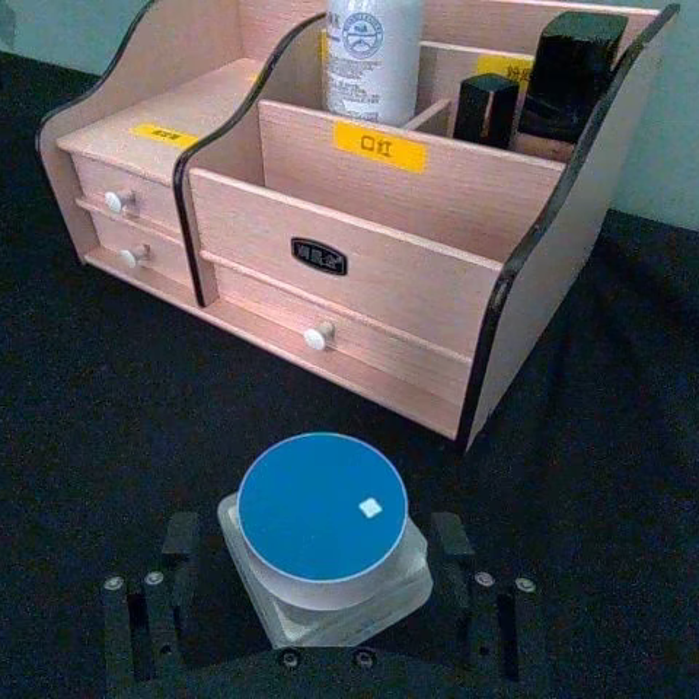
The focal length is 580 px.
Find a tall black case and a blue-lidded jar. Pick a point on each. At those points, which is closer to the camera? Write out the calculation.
Tall black case: pixel (570, 82), depth ~ 22.7 cm
Blue-lidded jar: pixel (322, 508), depth ~ 17.8 cm
Depths: 17.8 < 22.7
Closer: blue-lidded jar
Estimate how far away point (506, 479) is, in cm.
24.5
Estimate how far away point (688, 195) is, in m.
0.375
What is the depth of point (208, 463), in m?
0.263
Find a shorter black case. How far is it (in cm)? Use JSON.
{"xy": [490, 109], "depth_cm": 25.2}
